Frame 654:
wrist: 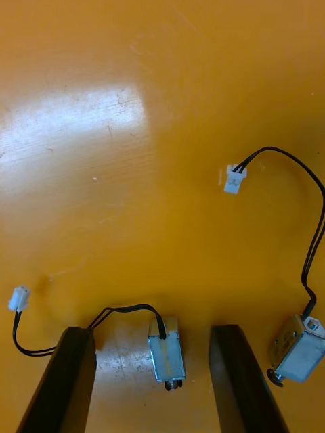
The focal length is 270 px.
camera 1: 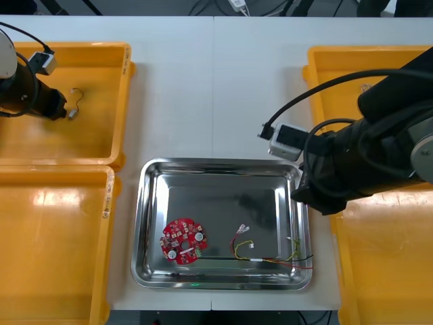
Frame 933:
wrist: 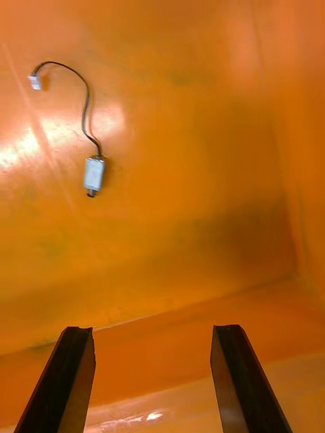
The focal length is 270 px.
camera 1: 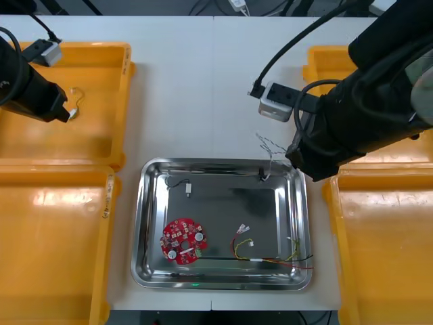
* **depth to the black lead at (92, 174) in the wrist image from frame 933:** 17 centimeters
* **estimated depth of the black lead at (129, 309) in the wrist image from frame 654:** 10 centimeters
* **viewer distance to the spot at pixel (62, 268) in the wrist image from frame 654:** 10 centimeters
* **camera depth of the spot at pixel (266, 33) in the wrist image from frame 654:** 8 centimeters
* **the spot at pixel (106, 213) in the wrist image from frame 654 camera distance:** 10 centimeters
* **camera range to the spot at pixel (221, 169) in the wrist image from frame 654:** 9 centimeters
